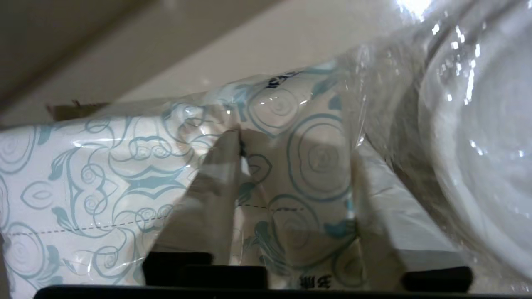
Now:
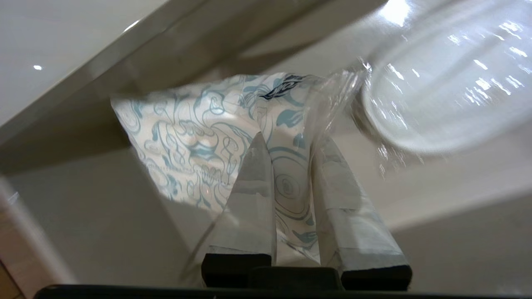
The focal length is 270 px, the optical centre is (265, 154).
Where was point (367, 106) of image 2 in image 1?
[459, 166]
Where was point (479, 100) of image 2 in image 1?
out of view
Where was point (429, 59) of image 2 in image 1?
out of view
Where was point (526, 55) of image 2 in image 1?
out of view
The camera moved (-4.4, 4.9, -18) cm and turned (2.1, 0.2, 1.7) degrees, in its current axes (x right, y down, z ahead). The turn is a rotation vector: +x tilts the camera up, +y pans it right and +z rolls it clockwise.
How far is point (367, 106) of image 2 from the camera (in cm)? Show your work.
Match in image 1: (459, 166)
Lens distortion: small
Without the rotation = (459, 166) rotated by (-2.1, -0.2, -1.7) degrees = (458, 170)
Parallax in x = 458 - 367 = 91 px
Pixels from centre = 458 - 265 = 193 px
Depth = (focal length · move right - pixels from centre · move ahead) / parallax = (270 · (-4.4) - 193 · (-18)) / 91 = (-1188 - (-3474)) / 91 = 2286 / 91 = 25.1 cm
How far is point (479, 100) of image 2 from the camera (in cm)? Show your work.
Match in image 1: out of view, so can't triangulate
Depth ≈ 23.8 cm
